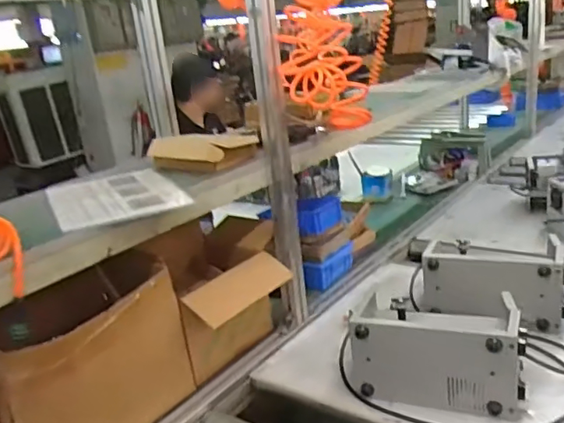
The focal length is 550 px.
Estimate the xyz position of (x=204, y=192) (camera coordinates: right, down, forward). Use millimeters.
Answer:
(-145, -36, 1037)

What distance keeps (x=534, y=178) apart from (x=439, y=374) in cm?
100.9

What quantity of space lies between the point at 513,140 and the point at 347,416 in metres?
1.998

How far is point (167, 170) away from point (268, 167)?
0.207 metres

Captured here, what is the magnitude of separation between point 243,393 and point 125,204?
468 mm

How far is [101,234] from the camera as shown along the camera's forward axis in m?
0.882

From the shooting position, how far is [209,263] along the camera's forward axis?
1.274m

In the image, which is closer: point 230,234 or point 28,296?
point 28,296

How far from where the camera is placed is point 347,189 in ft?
7.135

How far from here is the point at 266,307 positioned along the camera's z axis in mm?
1228

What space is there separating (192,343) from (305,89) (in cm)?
55.3

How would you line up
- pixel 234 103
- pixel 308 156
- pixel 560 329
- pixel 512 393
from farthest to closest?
1. pixel 234 103
2. pixel 308 156
3. pixel 560 329
4. pixel 512 393

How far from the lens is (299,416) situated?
1555 mm

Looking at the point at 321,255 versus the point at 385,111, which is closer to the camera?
the point at 321,255

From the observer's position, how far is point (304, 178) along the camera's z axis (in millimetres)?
2014

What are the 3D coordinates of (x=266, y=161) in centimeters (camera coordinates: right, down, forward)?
(-3.3, -10.5, 116.4)

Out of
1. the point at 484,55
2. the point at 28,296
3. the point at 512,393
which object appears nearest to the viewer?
the point at 28,296

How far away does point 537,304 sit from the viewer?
108.9 cm

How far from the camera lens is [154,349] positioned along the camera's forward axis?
971mm

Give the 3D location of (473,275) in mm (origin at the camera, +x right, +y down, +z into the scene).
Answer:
(403, 134, 1140)

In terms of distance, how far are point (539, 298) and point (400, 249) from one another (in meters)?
0.591

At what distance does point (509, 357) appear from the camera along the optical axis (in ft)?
2.798

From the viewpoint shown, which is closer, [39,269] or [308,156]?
[39,269]
